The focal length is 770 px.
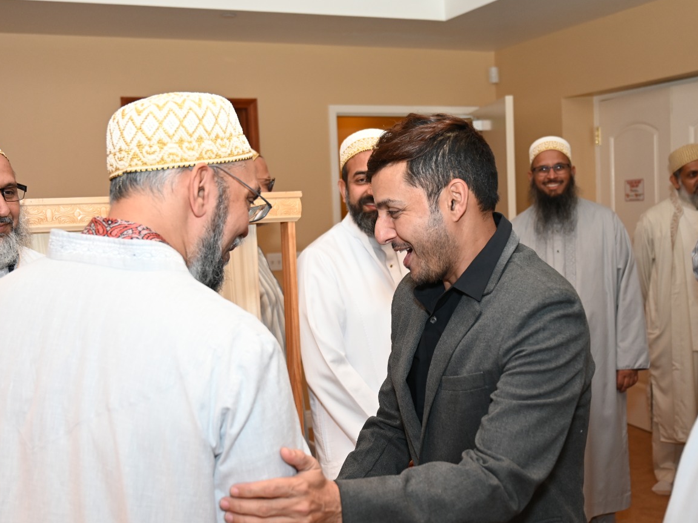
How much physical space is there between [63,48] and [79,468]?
4.95 m

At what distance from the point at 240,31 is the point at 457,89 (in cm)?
197

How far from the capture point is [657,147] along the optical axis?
5.25 metres

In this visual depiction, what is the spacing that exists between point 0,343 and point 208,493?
1.25 ft

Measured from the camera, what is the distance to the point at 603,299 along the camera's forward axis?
3671 mm

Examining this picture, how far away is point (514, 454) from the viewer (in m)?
1.30

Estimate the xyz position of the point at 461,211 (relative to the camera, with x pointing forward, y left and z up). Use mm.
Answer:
(1557, -229, 102)

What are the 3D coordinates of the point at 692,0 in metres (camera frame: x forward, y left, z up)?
(4.58, -2.07, 1.58)

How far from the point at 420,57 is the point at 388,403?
5058 millimetres

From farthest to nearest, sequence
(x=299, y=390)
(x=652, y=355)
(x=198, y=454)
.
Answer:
(x=652, y=355) → (x=299, y=390) → (x=198, y=454)

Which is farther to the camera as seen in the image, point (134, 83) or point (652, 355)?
point (134, 83)

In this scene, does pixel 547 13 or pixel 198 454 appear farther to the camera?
pixel 547 13

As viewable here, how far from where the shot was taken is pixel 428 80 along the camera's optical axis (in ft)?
21.0

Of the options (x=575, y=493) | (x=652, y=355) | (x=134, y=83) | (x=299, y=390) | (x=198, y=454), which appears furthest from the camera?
(x=134, y=83)

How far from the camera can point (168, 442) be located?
1.08 meters

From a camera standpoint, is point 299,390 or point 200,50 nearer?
point 299,390

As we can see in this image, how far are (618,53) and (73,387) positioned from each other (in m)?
4.93

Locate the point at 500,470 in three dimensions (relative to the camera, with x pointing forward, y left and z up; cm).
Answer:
(127, -25, -35)

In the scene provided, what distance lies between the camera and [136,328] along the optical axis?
3.59ft

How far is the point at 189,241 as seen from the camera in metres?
1.29

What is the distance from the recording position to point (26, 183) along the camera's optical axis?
17.8ft

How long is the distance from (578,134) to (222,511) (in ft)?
17.2

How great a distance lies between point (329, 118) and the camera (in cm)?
608
